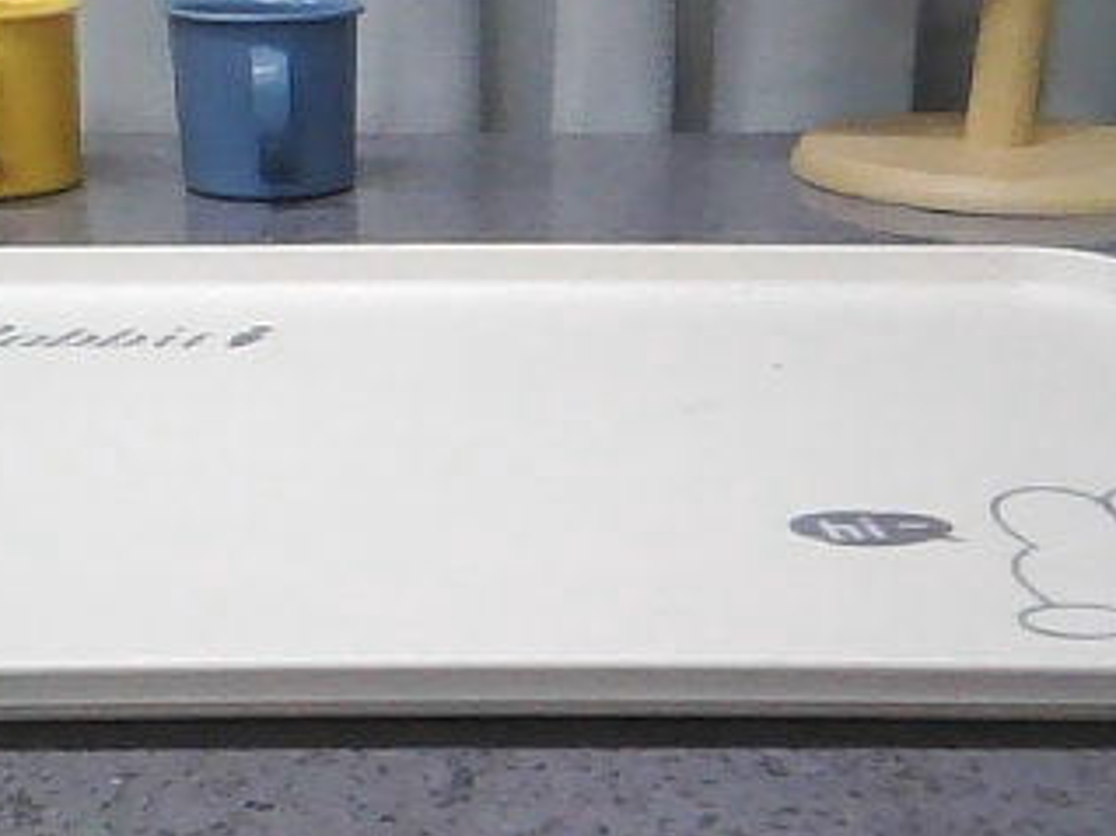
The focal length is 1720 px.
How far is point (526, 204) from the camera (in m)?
0.844
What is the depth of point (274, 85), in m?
0.604
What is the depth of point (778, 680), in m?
0.263
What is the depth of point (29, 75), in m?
0.622
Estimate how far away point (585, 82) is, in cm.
76.2
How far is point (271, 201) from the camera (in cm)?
63.7
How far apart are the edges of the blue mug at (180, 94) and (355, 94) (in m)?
0.064
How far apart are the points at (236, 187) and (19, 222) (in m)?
0.082
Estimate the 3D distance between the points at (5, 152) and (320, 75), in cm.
11.8
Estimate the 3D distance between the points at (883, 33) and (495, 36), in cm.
18.1
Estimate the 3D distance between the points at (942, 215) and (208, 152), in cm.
26.8
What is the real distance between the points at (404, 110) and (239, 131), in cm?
16.4
